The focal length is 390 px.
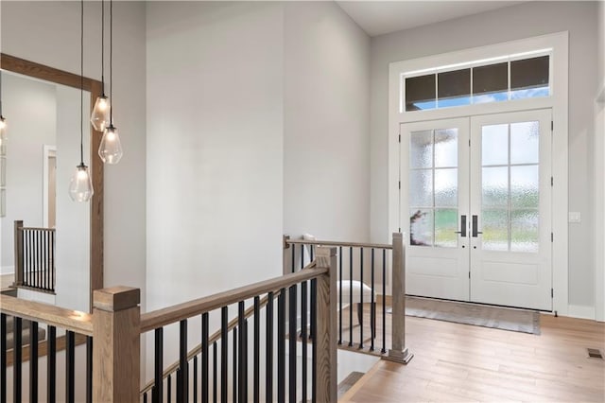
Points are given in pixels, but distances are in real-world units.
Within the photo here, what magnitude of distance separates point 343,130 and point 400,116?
102cm

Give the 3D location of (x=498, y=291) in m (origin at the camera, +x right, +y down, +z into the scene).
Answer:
(2.37, 1.09, 4.69)

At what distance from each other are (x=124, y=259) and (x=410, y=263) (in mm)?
3523

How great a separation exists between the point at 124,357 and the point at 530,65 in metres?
5.17

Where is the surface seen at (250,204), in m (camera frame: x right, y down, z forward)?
(-0.49, 0.03, 3.68)

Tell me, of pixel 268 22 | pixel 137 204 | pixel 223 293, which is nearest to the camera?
pixel 223 293

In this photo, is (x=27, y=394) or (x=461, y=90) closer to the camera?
(x=27, y=394)

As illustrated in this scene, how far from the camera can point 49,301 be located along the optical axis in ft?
12.7

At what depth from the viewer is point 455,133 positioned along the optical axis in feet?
16.2

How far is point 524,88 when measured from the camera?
15.1 feet

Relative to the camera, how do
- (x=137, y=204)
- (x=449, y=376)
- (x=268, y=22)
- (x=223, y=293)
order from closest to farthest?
1. (x=223, y=293)
2. (x=449, y=376)
3. (x=268, y=22)
4. (x=137, y=204)

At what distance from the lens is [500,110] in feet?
15.3

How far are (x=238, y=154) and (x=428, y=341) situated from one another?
2.50 meters

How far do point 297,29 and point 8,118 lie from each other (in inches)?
128

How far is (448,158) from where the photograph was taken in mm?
4973

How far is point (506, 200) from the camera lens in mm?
4637

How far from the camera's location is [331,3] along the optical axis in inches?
174

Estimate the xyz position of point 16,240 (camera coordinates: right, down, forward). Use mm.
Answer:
(-2945, 404, 4000)

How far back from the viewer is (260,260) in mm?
3619

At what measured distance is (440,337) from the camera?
12.1ft

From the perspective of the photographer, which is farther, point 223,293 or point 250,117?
point 250,117

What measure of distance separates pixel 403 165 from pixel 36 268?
4.40 metres
